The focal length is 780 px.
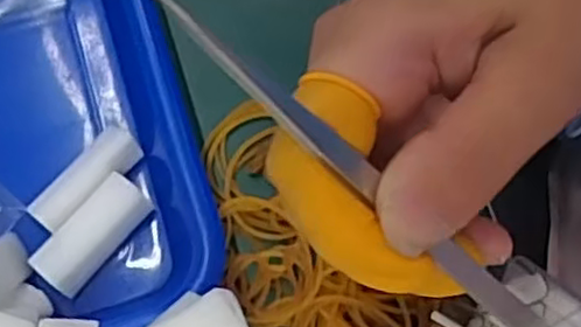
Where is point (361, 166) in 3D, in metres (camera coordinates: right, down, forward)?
(0.016, 0.001, 0.174)

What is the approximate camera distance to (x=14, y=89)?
33.8 centimetres

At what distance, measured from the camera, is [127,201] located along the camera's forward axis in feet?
0.938

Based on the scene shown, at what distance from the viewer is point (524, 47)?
0.183 meters

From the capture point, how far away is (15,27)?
33.3 centimetres

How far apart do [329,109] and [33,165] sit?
20.2cm

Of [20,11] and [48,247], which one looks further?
[20,11]

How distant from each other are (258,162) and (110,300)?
0.078 metres

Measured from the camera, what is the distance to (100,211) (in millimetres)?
286

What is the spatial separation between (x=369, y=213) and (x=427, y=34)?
44mm

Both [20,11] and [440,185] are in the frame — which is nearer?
[440,185]

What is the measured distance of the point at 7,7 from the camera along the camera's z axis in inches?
12.96

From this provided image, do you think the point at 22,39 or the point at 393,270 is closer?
the point at 393,270

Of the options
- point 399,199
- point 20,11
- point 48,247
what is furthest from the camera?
point 20,11

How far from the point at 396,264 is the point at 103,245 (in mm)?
143

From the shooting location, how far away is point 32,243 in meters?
0.292

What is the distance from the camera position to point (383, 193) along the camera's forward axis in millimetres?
170

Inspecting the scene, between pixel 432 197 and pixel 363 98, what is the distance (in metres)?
0.027

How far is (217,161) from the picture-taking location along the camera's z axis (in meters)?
0.313

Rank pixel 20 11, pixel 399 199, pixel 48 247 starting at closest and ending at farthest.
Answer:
pixel 399 199 < pixel 48 247 < pixel 20 11

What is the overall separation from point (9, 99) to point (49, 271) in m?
0.096

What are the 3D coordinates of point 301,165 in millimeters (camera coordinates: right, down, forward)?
(2, 0, 172)

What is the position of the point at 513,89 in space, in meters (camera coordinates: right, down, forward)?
(0.052, -0.017, 0.179)
